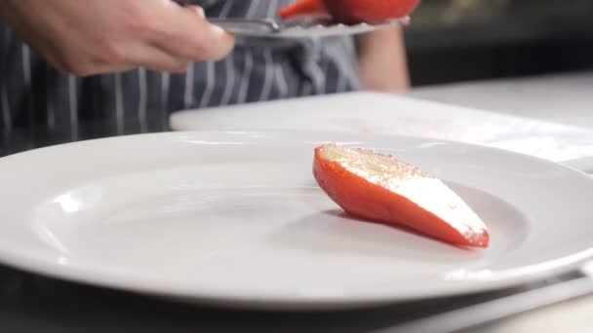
(1) which one is more distant the spot at 71,5 or the glossy red pear skin at 387,203
Answer in a sentence.
Solution: The spot at 71,5 is deeper.
(2) which one is more distant the spot at 318,268 or the spot at 75,162
Answer in a sentence.
Solution: The spot at 75,162 is deeper.
(3) What depth does the camera see the spot at 336,165 at? Tell me briefly.
Solution: Depth: 54.7 cm.
